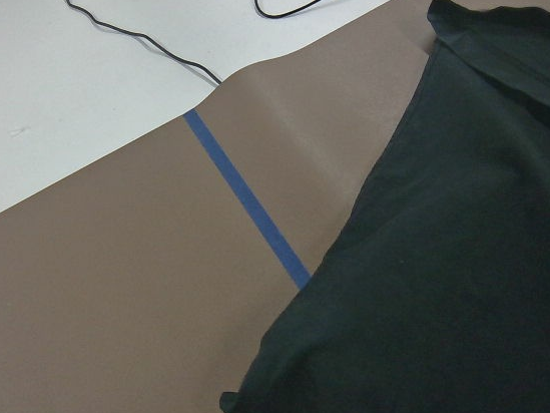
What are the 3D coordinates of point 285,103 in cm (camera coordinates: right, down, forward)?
(0.7, -7.5, 33.8)

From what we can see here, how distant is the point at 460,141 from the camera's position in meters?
0.300

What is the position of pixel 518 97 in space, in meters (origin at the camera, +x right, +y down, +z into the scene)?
(0.160, -0.072, 0.309)

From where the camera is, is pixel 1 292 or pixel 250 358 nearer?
pixel 250 358

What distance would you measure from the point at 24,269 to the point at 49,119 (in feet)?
0.871

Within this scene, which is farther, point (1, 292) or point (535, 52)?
point (535, 52)

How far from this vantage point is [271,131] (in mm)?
327

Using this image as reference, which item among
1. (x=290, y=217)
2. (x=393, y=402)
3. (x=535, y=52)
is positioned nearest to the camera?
(x=393, y=402)

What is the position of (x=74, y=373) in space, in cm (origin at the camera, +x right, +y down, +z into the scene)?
(-11.4, 9.5, 26.4)

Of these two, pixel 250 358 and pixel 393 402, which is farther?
pixel 250 358

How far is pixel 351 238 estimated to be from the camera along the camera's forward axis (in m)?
0.275

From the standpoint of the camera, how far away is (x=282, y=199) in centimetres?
30.0

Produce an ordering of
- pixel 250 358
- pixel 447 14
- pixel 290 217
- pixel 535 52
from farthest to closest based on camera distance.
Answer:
pixel 447 14, pixel 535 52, pixel 290 217, pixel 250 358

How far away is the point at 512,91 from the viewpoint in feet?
1.023

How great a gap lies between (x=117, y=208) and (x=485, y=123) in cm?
24.9

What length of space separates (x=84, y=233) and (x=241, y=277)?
0.114 m

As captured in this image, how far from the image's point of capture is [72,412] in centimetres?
25.4

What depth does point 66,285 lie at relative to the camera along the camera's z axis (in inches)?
11.49

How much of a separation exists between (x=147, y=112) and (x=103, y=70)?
98 mm

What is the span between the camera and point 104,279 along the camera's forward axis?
0.952 ft

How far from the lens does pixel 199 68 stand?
1.708 feet

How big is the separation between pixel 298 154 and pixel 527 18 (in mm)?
193

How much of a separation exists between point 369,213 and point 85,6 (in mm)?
527
